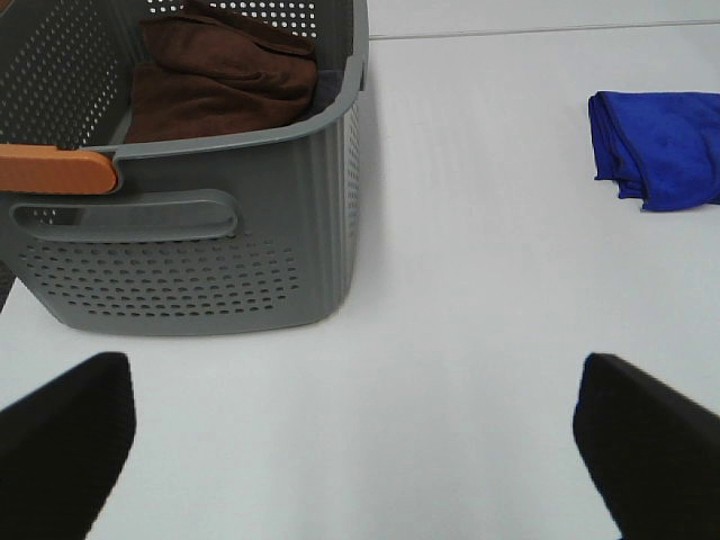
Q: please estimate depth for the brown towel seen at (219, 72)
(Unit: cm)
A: around 51.9 cm
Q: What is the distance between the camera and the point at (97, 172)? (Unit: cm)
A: around 26.6 cm
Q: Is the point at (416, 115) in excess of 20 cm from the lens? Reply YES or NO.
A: YES
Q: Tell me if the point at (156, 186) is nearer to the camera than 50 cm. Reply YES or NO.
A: YES
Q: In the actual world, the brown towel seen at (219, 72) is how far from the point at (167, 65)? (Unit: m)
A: around 0.061 m
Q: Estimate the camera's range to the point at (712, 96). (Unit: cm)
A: around 52.6 cm
